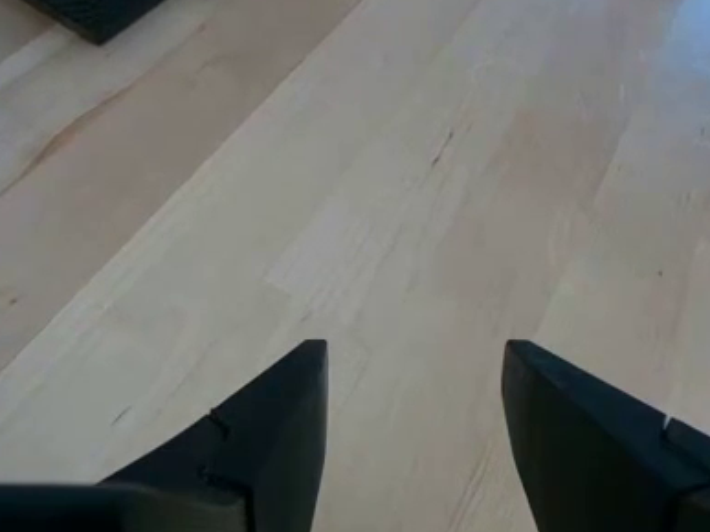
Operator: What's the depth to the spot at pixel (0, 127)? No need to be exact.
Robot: 0.22 m
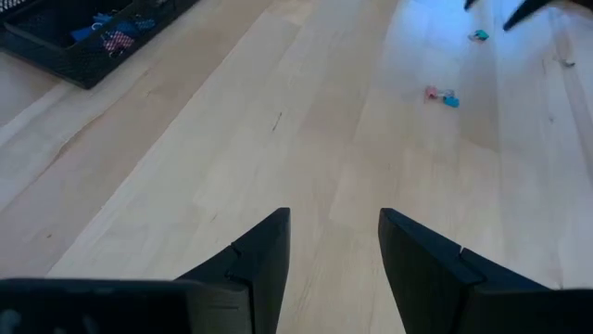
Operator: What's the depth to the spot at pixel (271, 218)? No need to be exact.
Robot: 0.09 m
